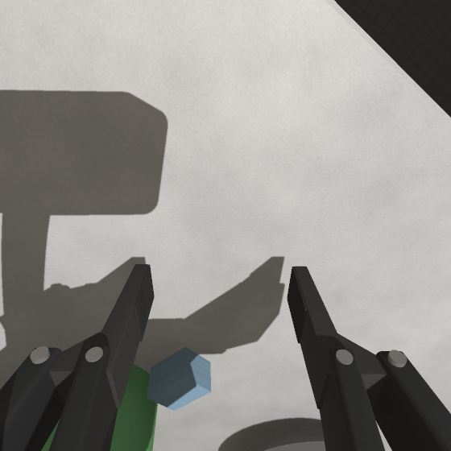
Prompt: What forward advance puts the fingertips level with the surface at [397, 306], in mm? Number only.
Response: 22

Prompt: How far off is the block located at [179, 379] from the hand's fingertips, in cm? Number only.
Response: 6.9

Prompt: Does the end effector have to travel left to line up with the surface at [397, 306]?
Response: no

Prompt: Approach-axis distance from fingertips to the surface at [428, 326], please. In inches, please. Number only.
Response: 1.0

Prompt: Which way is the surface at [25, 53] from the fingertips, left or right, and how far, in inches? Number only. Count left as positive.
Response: +2.3

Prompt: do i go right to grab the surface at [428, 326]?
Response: yes

